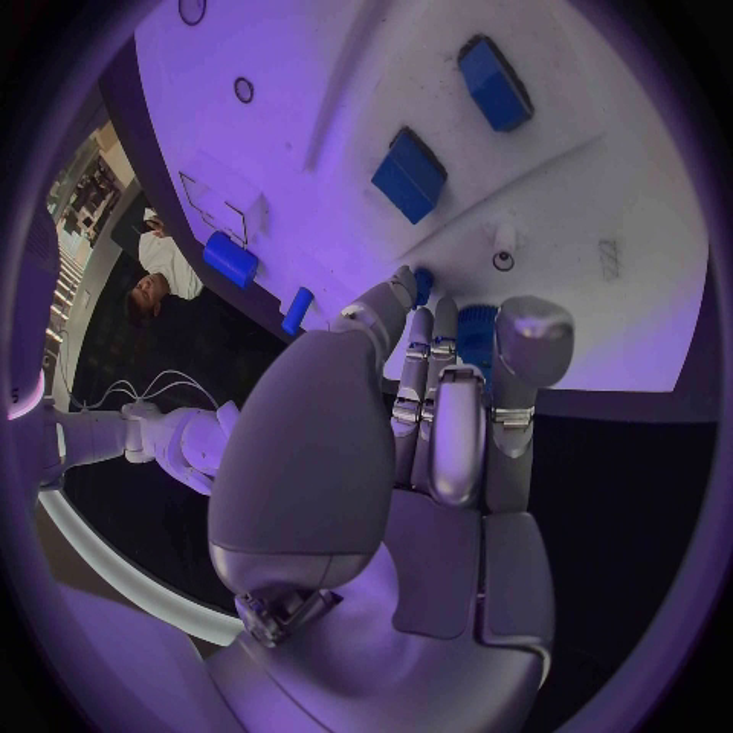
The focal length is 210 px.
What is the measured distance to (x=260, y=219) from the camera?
0.137 meters

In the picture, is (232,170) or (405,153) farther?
(232,170)

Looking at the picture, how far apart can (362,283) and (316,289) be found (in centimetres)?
6.1

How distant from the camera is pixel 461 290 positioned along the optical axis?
123mm

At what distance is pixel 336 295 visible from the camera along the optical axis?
7.54 inches

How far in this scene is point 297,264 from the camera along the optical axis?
179 millimetres

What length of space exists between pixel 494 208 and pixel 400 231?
1.91 inches

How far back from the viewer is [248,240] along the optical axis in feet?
0.468

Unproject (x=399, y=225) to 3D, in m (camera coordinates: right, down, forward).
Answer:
(0.016, -0.060, 0.098)

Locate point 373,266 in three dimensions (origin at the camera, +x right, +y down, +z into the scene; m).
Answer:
(0.003, -0.057, 0.138)

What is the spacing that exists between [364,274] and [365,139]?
8.8 centimetres

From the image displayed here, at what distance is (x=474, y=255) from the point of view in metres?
0.096

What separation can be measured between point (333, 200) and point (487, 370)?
134 mm

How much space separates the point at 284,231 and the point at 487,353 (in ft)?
0.550

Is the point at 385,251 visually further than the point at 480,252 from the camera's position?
Yes

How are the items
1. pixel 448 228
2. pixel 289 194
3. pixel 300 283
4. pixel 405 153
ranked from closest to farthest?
pixel 405 153
pixel 448 228
pixel 289 194
pixel 300 283

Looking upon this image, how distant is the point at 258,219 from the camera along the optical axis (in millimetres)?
136

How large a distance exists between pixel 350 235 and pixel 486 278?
0.085m

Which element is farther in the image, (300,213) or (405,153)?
(300,213)

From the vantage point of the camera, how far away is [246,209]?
4.52 inches

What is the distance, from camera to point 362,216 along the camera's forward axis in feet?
0.337

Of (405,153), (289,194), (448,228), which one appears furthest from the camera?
(289,194)

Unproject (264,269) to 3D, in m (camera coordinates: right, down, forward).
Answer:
(-0.125, -0.094, 0.220)
